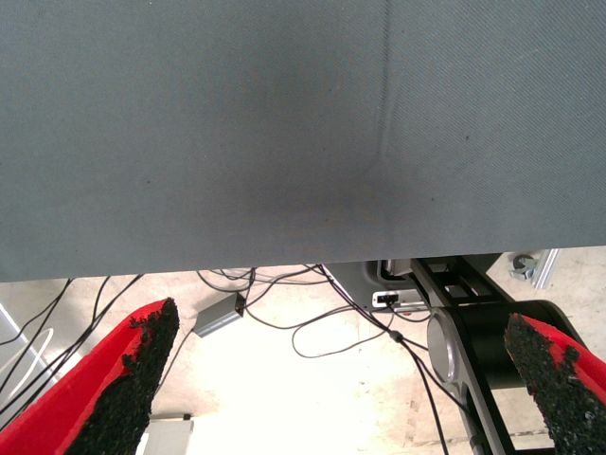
The point at (x=133, y=155) or the point at (x=522, y=350), farther from camera?

The point at (x=133, y=155).

Quick one: depth of the point at (x=29, y=105), in inches? A rough figure will do.

7 inches.

Along the viewing direction, how far away is the point at (x=98, y=22), in inches? A rough figure will do.

6 inches.

What's the camera depth reading for the point at (x=356, y=153), in inches? A rough figure will do.

8 inches.

What is the distance between the camera and the point at (x=293, y=236), in inches? A rough figure will do.

9 inches.

From the viewpoint of this shot, is the point at (x=133, y=169) under 20 inches away?

Yes.

Now find how far the point at (x=133, y=169) is from the point at (x=29, y=105). Give it in inches. A rough figure will do.

2 inches.

